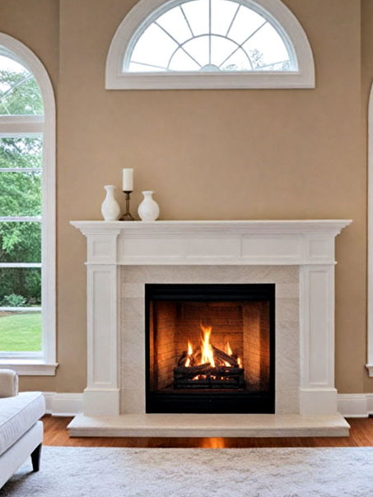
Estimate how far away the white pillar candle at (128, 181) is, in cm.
424.2
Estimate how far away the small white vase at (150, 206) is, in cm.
423.8
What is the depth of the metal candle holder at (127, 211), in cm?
434.0
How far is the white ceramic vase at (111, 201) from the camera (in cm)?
423.8
